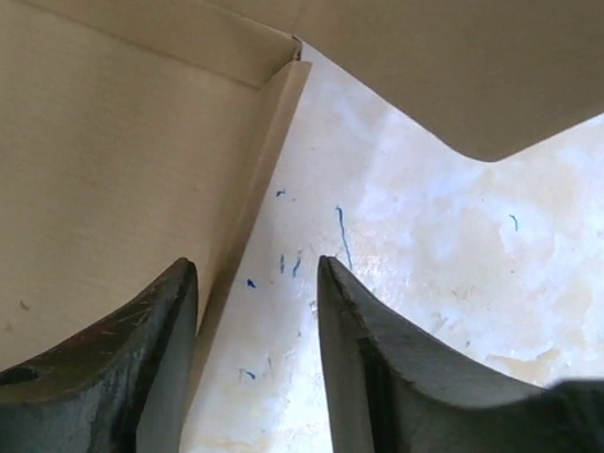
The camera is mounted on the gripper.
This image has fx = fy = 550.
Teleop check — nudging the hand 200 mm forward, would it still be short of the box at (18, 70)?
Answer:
nope
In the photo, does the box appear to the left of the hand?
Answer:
yep
